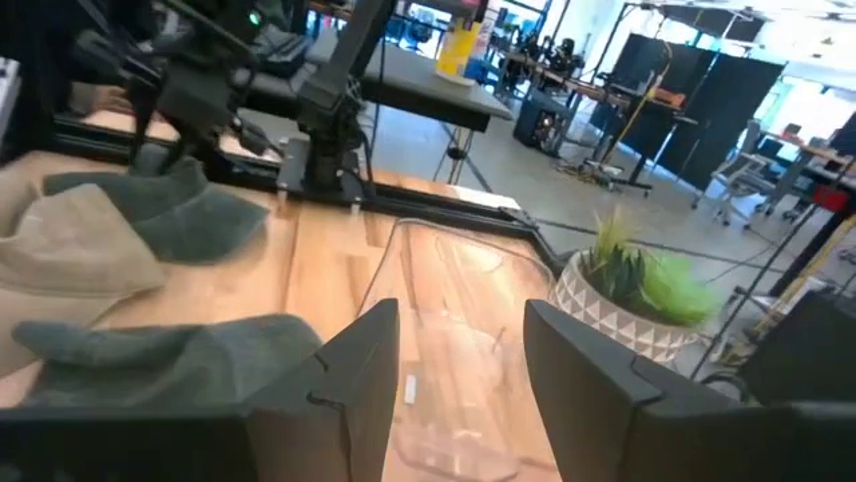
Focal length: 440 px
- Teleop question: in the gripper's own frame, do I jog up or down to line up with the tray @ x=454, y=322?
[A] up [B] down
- B
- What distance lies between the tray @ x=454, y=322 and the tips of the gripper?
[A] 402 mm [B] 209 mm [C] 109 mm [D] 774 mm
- A
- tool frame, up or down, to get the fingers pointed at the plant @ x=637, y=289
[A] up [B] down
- B
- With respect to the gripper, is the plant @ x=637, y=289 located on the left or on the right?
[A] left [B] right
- B
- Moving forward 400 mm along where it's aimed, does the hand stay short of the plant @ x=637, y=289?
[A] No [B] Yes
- A
